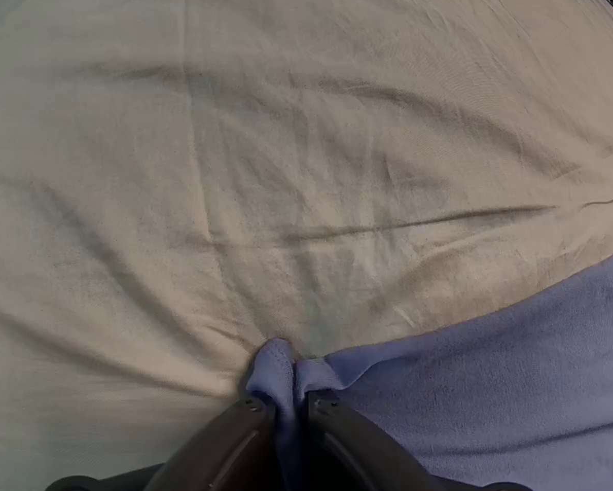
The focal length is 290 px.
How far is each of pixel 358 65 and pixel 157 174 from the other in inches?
3.91

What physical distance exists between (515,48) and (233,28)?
18.4cm

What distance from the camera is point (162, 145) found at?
103 millimetres

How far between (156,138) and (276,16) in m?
0.09

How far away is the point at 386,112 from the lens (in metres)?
0.12

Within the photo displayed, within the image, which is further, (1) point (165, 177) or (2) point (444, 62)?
(2) point (444, 62)

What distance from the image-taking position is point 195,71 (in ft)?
0.36

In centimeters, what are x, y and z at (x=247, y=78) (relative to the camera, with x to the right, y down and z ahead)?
(-2.5, -7.2, 11.1)

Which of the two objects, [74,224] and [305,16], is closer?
[74,224]

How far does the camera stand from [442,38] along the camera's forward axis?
129mm

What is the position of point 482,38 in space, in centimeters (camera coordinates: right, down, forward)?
(11.3, -13.4, 13.5)

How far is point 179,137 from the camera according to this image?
0.10 m

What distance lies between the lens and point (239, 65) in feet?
0.37

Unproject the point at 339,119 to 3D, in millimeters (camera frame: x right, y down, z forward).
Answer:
(13, -52, 113)

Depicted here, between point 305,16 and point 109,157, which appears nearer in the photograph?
point 109,157

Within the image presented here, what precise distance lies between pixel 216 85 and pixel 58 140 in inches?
3.19

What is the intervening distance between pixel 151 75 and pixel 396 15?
0.14 metres

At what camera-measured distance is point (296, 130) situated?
111mm

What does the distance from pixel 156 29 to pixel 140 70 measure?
0.04 m

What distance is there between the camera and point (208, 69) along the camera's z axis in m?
0.11

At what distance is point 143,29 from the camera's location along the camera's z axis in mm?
117
